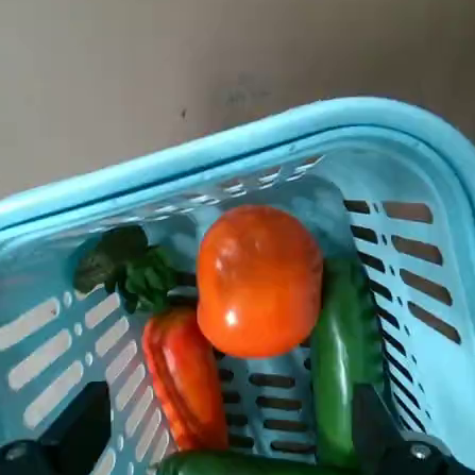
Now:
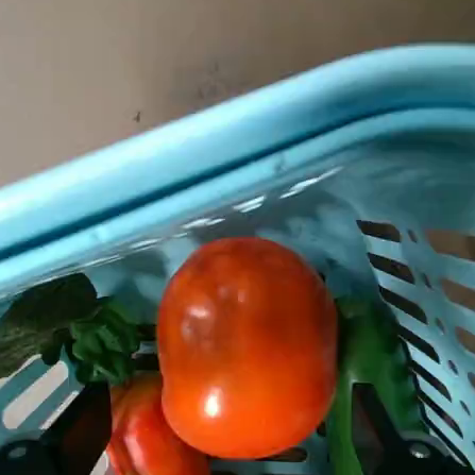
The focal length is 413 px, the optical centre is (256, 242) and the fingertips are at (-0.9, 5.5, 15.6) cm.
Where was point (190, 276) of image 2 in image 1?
[223, 228]
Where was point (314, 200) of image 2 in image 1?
[312, 184]
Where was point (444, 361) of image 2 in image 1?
[395, 299]
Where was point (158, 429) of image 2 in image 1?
[187, 344]
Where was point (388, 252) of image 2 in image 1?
[362, 222]
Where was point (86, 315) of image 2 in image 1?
[139, 257]
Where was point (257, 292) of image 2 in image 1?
[268, 242]
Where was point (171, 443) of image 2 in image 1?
[195, 355]
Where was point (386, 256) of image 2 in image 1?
[361, 226]
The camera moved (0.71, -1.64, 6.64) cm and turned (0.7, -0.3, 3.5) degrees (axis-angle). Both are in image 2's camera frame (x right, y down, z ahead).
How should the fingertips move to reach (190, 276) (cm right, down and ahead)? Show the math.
Same point in image 1: (223, 228)
Lens distortion: small
With the camera's turn undone = (223, 228) rotated by (-0.7, 0.3, -3.5) degrees = (225, 235)
Shift in y = 235 - 276 = -41 px
Pixels from centre = 235 - 242 = -7 px
Depth = (focal length * move down - pixels from centre * move ahead) / shift = (413 * (-1.64) - (-7) * 6.64) / (-41) = (-677.32 - (-46.48)) / (-41) = -630.84 / (-41) = 15.4 cm
Right of the camera = (x - centre x) * depth / focal length = (190 - 256) * 15.4 / 413 = -2.5 cm
Down from the camera = (y - centre y) * depth / focal length = (276 - 242) * 15.4 / 413 = 1.3 cm
Offset = (right, down, depth) - fingertips = (-2.5, 1.3, 15.4) - (-0.9, 5.5, 15.6) = (-1.6, -4.2, -0.2) cm
Would the fingertips close on that exact spot? no
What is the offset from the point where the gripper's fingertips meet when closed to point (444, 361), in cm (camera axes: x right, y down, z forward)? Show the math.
Same point in image 1: (395, 299)
Lens distortion: small
With the camera's turn undone = (395, 299) rotated by (-0.7, 0.3, -3.5) degrees = (401, 296)
Shift in y = 296 - 361 = -65 px
Pixels from centre = 296 - 242 = 54 px
Depth = (focal length * move down - pixels from centre * move ahead) / shift = (413 * (-1.64) - 54 * 6.64) / (-65) = (-677.32 - 358.56) / (-65) = -1035.88 / (-65) = 15.9 cm
Right of the camera = (x - centre x) * depth / focal length = (444 - 256) * 15.9 / 413 = 7.2 cm
Down from the camera = (y - centre y) * depth / focal length = (361 - 242) * 15.9 / 413 = 4.6 cm
Offset = (right, down, depth) - fingertips = (7.2, 4.6, 15.9) - (-0.9, 5.5, 15.6) = (8.1, -0.9, 0.3) cm
Would the fingertips close on that exact spot? no
